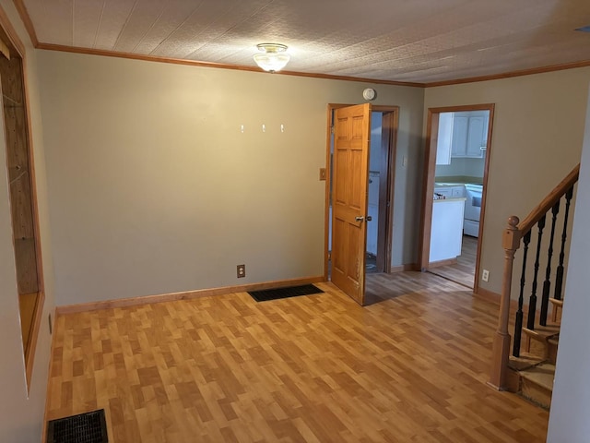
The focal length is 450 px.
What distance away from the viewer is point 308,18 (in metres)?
2.50

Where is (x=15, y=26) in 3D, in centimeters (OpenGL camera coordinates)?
(-150, 105, -240)

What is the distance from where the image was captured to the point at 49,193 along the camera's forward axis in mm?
3799

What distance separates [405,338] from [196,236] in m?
2.18

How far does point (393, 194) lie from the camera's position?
5414 mm

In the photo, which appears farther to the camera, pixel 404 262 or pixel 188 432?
pixel 404 262

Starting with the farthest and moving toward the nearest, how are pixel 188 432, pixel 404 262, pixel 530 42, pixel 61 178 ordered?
pixel 404 262, pixel 61 178, pixel 530 42, pixel 188 432

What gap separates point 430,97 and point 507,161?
1.35 meters

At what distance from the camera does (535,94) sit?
4094mm

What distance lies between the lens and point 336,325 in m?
3.95

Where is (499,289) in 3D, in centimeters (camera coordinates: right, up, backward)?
(208, -69, -456)

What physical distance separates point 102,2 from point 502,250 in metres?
4.02

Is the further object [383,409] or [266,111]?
[266,111]

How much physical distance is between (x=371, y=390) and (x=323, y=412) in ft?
1.32

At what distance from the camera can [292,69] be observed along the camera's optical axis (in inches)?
171

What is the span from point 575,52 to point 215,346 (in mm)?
3494

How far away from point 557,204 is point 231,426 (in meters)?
2.44

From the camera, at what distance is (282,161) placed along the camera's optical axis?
4.67m

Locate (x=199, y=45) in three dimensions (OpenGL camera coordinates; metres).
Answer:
(-0.71, 1.32, -3.35)

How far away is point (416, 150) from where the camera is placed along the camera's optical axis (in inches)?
214

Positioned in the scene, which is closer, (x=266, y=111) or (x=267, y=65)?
(x=267, y=65)

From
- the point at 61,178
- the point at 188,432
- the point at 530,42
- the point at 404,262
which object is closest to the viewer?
the point at 188,432

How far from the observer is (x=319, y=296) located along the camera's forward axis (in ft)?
15.3
